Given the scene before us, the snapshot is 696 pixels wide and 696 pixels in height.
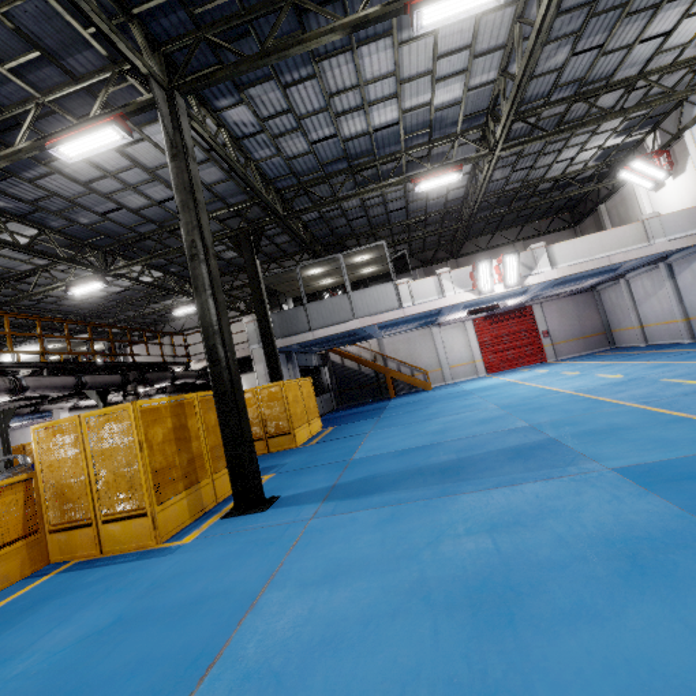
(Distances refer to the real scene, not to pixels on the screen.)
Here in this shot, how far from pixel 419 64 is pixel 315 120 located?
3093mm

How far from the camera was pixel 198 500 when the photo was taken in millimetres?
8099

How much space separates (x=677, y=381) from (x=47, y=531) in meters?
13.7

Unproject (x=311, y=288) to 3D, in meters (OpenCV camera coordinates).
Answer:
(-2.08, -3.36, 24.16)

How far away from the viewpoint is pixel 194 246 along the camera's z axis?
7.88 m

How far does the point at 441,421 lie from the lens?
13.3m

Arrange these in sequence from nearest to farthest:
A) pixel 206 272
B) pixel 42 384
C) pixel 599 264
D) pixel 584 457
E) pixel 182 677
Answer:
pixel 182 677
pixel 584 457
pixel 206 272
pixel 42 384
pixel 599 264

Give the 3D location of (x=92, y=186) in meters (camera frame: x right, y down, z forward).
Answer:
(-7.77, -4.91, 12.60)

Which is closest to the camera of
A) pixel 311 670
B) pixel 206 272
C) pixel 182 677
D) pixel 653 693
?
pixel 653 693

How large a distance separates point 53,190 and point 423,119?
11.5 meters

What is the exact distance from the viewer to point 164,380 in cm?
1654

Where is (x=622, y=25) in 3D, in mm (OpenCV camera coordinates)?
(7145, -8456, 11523)

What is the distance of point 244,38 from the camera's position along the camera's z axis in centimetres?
876

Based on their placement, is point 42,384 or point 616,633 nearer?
point 616,633

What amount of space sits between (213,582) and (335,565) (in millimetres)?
1409

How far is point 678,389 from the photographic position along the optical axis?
10065 mm

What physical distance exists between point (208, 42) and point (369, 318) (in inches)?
466

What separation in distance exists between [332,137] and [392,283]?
695 centimetres

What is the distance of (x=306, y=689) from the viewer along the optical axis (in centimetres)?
285

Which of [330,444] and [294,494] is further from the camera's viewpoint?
[330,444]

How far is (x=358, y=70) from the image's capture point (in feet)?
34.4

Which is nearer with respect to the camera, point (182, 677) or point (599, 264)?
point (182, 677)

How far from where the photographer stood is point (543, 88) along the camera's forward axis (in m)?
13.6
